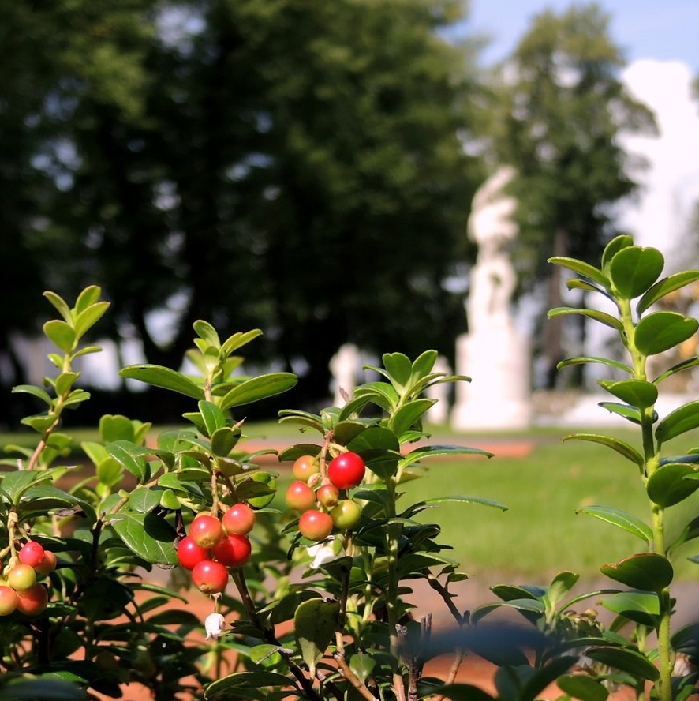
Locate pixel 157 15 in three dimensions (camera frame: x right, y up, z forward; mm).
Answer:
(-4571, 7970, 23265)

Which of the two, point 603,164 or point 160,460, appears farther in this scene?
point 603,164

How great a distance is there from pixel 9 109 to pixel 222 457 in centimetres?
1951

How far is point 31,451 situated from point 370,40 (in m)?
26.9

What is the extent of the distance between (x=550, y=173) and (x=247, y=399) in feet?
136

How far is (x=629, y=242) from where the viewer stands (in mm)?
999

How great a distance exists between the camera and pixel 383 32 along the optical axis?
91.5ft

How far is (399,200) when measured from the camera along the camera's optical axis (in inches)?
1082

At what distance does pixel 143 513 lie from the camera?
1.05 metres

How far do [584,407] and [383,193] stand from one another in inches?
322

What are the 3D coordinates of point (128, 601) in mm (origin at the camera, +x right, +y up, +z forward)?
(-281, -318, 1245)

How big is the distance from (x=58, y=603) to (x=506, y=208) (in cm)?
1990

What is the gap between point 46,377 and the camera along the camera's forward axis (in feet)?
4.83

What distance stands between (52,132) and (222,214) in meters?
5.19

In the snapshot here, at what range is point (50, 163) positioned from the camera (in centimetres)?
2159

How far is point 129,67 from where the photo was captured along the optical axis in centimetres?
2010

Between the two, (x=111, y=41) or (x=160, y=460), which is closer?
(x=160, y=460)

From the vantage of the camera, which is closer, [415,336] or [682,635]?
[682,635]

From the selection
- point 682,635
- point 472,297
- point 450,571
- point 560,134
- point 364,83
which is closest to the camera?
point 682,635

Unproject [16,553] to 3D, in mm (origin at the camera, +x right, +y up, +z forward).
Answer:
(-342, -209, 1005)

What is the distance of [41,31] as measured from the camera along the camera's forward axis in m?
17.7

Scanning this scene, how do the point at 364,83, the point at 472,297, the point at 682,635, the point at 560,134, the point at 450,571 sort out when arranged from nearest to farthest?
the point at 682,635
the point at 450,571
the point at 472,297
the point at 364,83
the point at 560,134

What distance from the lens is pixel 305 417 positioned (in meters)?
0.98
